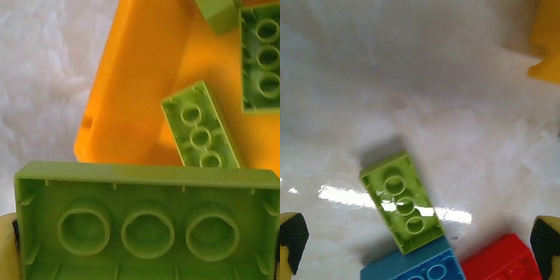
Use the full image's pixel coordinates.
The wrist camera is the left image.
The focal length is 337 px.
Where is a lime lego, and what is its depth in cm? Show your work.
Location: (146, 226)
Edges: (19, 227), (278, 233)
Size in pixels = sqrt((278 - 19)^2 + (233 - 227)^2) = 259 px
True size ≈ 6.2 cm
Distance from the camera = focal length * true size / size in pixels = 337 * 6.2 / 259 = 8.1 cm
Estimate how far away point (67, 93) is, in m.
0.28
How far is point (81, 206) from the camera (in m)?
0.08
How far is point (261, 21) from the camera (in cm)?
19.4
